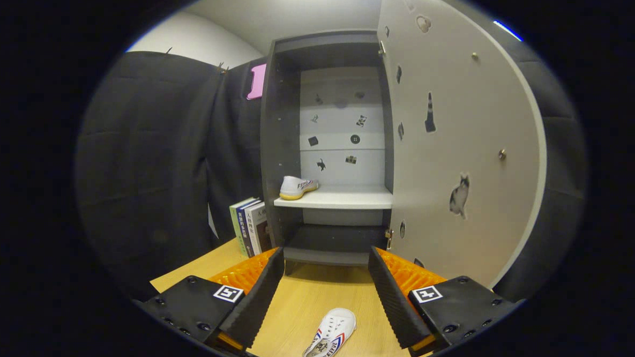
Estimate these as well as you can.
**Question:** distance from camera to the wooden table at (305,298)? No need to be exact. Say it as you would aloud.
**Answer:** fifteen inches

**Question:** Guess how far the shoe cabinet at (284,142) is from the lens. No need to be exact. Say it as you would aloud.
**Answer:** twenty-two inches

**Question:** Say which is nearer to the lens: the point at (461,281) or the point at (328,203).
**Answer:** the point at (461,281)

